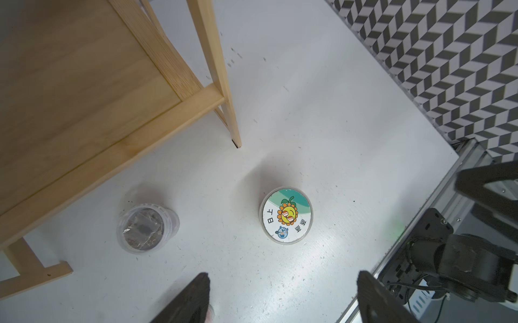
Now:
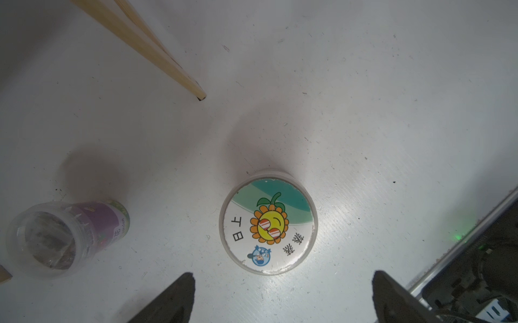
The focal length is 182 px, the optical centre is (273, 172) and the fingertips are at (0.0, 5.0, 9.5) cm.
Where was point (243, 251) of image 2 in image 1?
[273, 229]
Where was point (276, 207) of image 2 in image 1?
[291, 204]
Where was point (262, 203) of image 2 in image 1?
[284, 201]
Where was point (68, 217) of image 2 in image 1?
[160, 211]
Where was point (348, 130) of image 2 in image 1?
[324, 169]
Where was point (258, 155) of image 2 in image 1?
[272, 181]
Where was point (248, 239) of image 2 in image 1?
[276, 222]
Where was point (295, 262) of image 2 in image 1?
[301, 236]
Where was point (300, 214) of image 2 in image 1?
[304, 208]
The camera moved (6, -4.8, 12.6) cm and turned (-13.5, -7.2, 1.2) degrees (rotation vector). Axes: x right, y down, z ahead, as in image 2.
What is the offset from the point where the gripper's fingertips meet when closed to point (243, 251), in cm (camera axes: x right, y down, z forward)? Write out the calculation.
In image 1: (273, 229)
Lens distortion: small
Corrected for the turn = (273, 229) rotated by (13.5, 7.2, -1.2) degrees = (296, 184)
Shift in y = 184 - 251 = -67 px
Pixels from centre = 184 - 172 = 12 px
Depth = (focal length × move down - pixels from centre × move ahead) / shift = (182 × (-4.8) - 12 × 12.6) / (-67) = (-873.6 - 151.2) / (-67) = -1024.8 / (-67) = 15.3 cm
Right of the camera ≈ -2.5 cm
Down from the camera ≈ 6.2 cm
From the fingertips = (right, down, depth) - fingertips = (-2.5, 6.2, 15.3) - (0.0, 5.0, 9.5) = (-2.5, 1.2, 5.8) cm
Would the fingertips close on that exact spot? no
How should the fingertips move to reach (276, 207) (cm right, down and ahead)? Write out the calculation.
In image 1: (291, 204)
Lens distortion: small
Corrected for the turn = (291, 204) rotated by (13.5, 7.2, -1.2) degrees = (314, 160)
Shift in y = 160 - 207 = -47 px
Pixels from centre = 160 - 172 = -12 px
Depth = (focal length × move down - pixels from centre × move ahead) / shift = (182 × (-4.8) - (-12) × 12.6) / (-47) = (-873.6 - (-151.2)) / (-47) = -722.4 / (-47) = 15.4 cm
Right of the camera ≈ 0.2 cm
Down from the camera ≈ 2.7 cm
From the fingertips = (right, down, depth) - fingertips = (0.2, 2.7, 15.4) - (0.0, 5.0, 9.5) = (0.2, -2.3, 5.9) cm
Would the fingertips close on that exact spot? no
